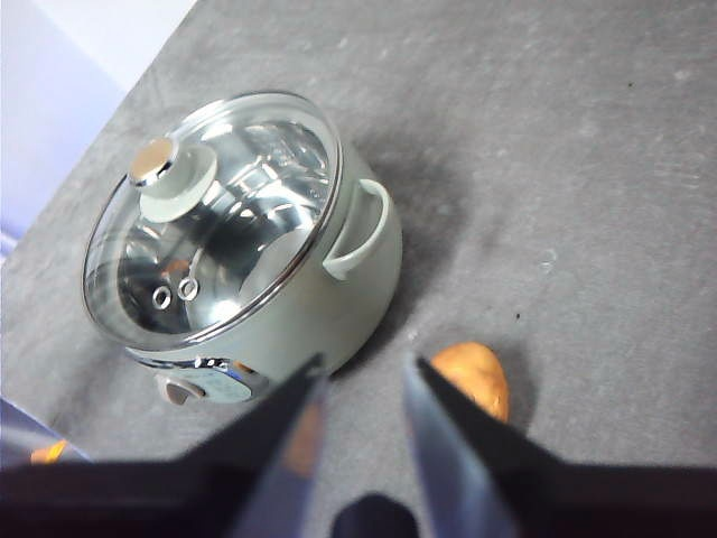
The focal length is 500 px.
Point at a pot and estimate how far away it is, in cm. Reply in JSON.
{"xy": [242, 258], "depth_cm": 51.3}
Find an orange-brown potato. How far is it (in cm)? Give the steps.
Position in the image: (468, 364)
Opposite edges: (449, 347), (507, 398)
Span in the image = √((507 − 449)² + (398 − 347)²) = 77 px
Physical span ≈ 5.0 cm
Distance = focal length × physical span ÷ span in the image = 500 × 5.0 ÷ 77 = 32.5 cm
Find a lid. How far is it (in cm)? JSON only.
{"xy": [217, 210], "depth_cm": 49.3}
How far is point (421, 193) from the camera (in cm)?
49.3
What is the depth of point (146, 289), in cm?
45.2
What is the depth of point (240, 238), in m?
0.511
